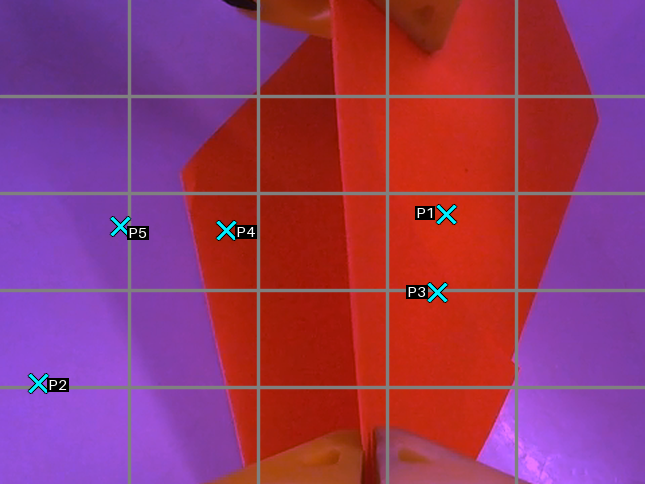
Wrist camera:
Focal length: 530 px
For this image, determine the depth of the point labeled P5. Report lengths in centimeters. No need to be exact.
13
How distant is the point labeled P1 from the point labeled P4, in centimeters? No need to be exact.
5
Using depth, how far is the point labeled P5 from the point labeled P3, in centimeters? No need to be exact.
8
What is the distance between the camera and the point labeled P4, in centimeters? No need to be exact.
13
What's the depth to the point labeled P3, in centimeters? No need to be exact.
12
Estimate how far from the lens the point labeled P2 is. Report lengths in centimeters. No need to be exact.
11
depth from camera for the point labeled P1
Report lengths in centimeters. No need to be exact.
13
